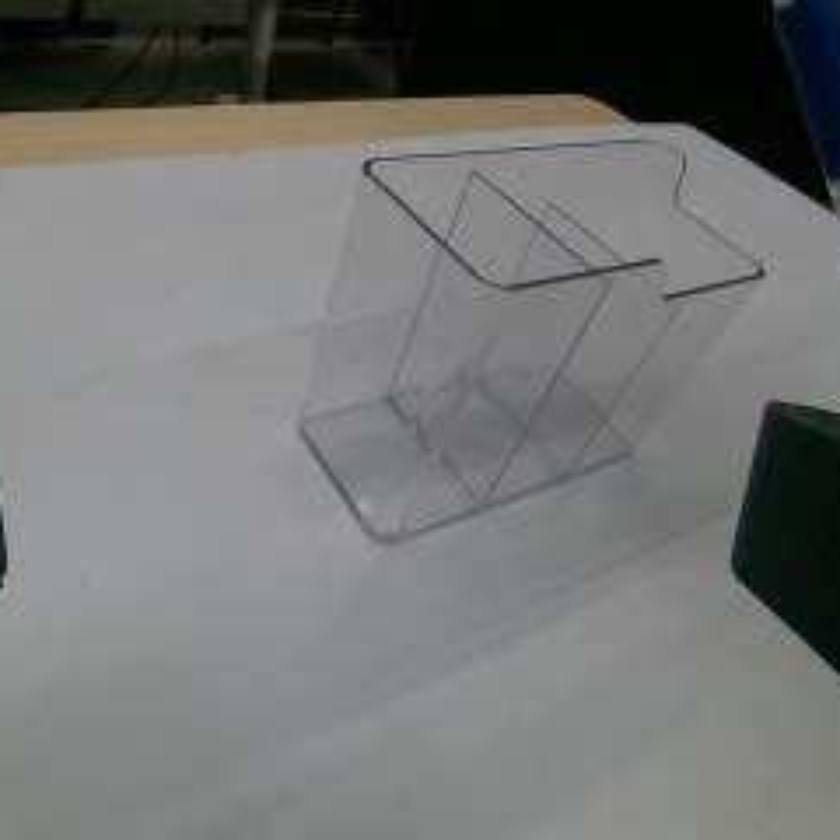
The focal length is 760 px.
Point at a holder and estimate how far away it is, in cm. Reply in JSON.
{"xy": [537, 299], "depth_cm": 18.2}
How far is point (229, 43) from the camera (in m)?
2.184
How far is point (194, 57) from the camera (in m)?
2.060
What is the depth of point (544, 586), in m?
0.245
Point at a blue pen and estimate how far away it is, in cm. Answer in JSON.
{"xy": [817, 33], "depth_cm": 15.5}
